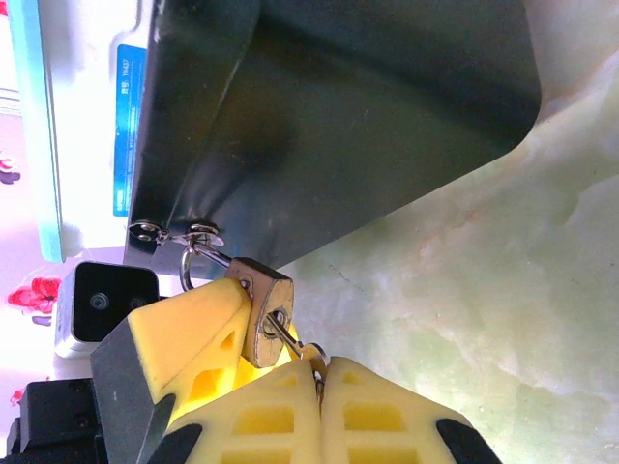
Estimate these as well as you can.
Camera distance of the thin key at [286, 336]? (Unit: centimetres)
12.1 centimetres

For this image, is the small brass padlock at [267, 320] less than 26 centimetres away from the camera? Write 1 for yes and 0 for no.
1

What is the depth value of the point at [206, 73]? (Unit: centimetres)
7.4 centimetres

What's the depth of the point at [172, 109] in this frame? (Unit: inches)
3.4 inches

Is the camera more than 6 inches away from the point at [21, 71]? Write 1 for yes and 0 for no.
1

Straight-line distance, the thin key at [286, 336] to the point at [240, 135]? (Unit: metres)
0.064 metres

